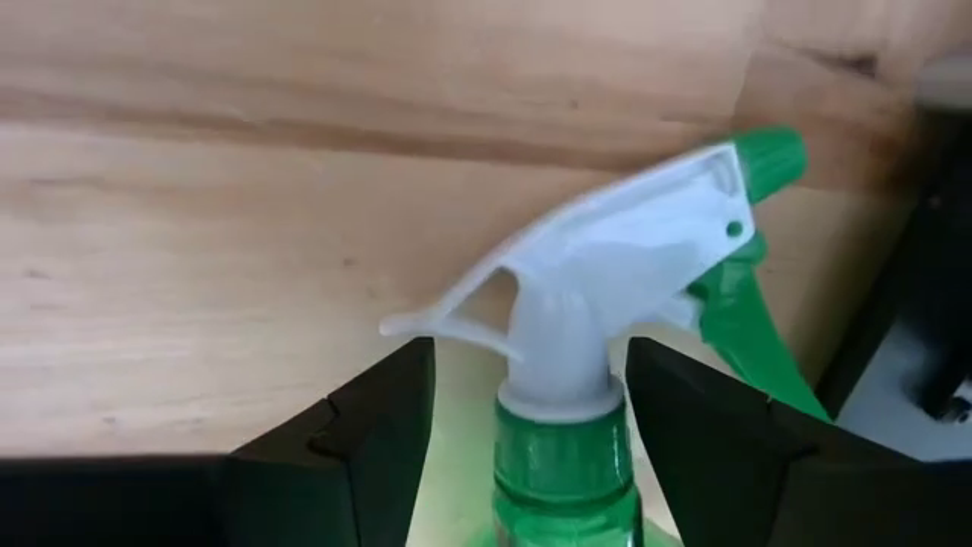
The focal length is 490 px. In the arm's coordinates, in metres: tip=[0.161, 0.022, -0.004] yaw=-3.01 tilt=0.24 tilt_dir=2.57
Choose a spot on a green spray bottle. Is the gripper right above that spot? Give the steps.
Green spray bottle: pixel (565, 455)
Where the gripper would land: (535, 363)
Offset right in the image: about 0.001 m
Offset up in the image: about -0.007 m
Image right, in the arm's axes = (cos(yaw), sin(yaw)) = (cos(-3.01), sin(-3.01)) = (-0.991, -0.131)
Image up, in the arm's axes = (-sin(yaw), cos(yaw)) = (0.131, -0.991)
Move = offset right * image right + offset up * image up = 0.001 * (-0.991, -0.131) + (-0.007) * (0.131, -0.991) = (-0.002, 0.007) m
New position = tip + move = (0.161, 0.022) + (-0.002, 0.007) = (0.159, 0.029) m
Distance to move = sqrt((-0.002)^2 + 0.007^2) = 0.007 m
Lined up (within 0.02 m)? 0.007 < 0.02, so yes
